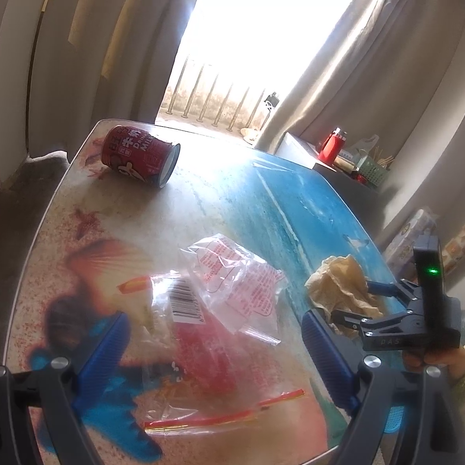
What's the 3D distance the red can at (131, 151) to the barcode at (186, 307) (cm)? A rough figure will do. They're about 20 cm apart.
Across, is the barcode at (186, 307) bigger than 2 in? no
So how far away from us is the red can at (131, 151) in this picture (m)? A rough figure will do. The camera is 0.26 m from the red can at (131, 151).
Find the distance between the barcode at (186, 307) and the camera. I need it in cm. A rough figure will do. About 17 cm.
